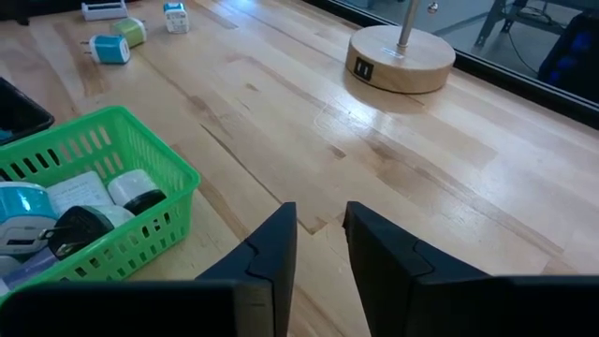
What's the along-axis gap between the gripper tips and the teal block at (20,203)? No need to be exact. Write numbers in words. Six centimetres
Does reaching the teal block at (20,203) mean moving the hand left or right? Left
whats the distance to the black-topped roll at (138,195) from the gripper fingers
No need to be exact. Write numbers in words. Fifteen centimetres
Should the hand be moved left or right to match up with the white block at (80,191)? Left
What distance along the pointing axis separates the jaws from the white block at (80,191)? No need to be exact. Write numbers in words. Nine centimetres
